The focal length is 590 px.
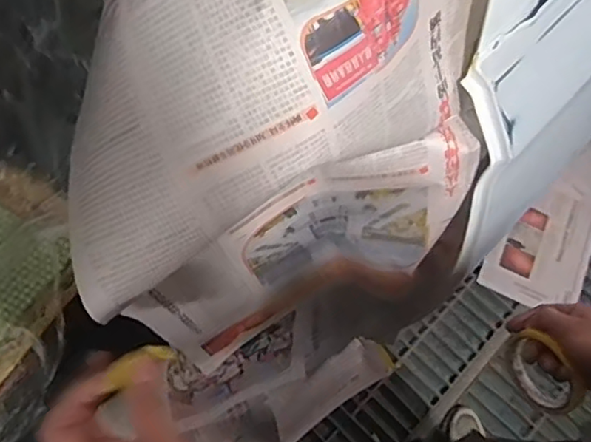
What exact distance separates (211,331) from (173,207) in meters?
0.28

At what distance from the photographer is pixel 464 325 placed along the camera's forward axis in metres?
1.53

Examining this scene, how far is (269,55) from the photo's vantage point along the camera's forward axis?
33.7 centimetres

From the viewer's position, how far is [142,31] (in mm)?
355

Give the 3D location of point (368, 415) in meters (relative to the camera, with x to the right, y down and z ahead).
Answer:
(0.180, 0.479, 1.447)

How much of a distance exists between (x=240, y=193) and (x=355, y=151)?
0.293 feet

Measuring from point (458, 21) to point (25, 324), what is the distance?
2.384 feet

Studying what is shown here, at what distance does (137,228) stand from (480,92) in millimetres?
279

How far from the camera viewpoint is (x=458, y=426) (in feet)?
4.63

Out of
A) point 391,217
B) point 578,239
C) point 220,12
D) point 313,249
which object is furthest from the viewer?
point 578,239

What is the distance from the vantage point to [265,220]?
0.51m

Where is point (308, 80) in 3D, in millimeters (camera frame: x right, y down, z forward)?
(7, -83, 346)

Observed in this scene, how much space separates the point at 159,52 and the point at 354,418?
4.149 ft

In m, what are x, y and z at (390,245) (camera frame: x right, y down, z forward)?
(0.094, 0.025, 0.586)

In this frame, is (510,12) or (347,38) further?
(510,12)

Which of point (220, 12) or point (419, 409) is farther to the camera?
point (419, 409)

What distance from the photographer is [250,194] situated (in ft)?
1.25

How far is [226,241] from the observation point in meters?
0.51

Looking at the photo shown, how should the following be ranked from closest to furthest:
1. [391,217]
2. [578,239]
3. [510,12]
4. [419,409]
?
[510,12]
[391,217]
[419,409]
[578,239]

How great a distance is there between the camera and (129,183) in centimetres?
37.3

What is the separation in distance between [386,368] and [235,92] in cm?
98.5

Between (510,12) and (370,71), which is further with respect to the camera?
(510,12)

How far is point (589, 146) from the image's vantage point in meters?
1.68
